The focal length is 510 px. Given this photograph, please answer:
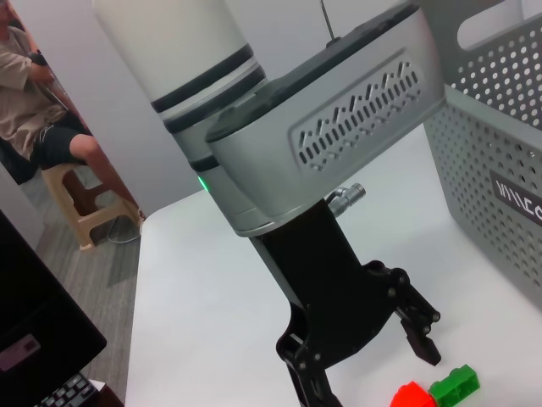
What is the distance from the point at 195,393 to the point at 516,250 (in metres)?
0.27

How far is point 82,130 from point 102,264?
1.923ft

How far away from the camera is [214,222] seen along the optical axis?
2.114ft

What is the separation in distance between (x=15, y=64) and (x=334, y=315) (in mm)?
2111

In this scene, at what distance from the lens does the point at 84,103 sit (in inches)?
30.15

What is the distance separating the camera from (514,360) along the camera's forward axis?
340mm

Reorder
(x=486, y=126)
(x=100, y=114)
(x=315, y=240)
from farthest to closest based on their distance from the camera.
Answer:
(x=100, y=114) > (x=486, y=126) > (x=315, y=240)

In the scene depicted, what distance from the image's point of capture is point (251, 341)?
0.45 m

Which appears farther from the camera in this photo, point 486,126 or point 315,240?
point 486,126

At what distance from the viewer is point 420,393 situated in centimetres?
32.9

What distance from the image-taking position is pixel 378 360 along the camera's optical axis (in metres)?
0.38

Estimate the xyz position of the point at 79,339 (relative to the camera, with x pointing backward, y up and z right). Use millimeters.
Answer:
(-678, -174, -258)

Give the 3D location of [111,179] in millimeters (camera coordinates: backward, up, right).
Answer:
(-2195, 115, -702)

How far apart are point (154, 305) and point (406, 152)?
334 mm

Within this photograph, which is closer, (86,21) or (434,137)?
(434,137)

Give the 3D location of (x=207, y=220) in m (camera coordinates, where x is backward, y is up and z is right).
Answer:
(-0.655, -0.019, -0.089)

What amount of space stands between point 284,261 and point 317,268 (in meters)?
0.02

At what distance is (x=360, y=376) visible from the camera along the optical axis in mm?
375

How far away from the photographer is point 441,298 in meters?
0.41

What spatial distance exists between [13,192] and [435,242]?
8.915ft

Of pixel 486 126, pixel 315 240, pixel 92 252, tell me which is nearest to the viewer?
pixel 315 240

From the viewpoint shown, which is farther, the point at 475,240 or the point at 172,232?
the point at 172,232

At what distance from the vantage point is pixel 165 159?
813mm
